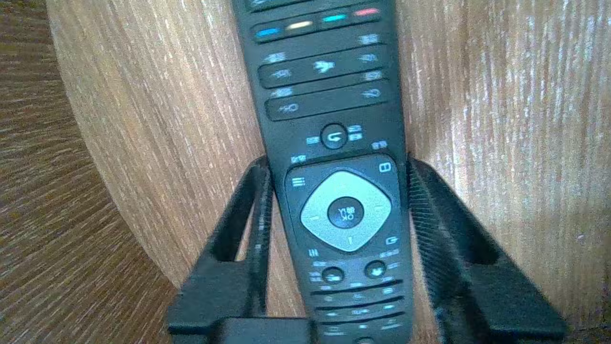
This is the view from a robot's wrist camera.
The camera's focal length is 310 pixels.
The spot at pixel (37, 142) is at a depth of 4.3 inches.
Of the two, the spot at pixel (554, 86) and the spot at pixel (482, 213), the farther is the spot at pixel (482, 213).
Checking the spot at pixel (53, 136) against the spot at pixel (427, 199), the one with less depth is the spot at pixel (427, 199).
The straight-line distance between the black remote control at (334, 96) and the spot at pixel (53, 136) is 4.2 inches.
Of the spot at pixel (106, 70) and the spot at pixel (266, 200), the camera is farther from the spot at pixel (106, 70).
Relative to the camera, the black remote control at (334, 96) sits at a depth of 3.8 inches.
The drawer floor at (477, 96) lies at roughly 4.3 inches from the camera.
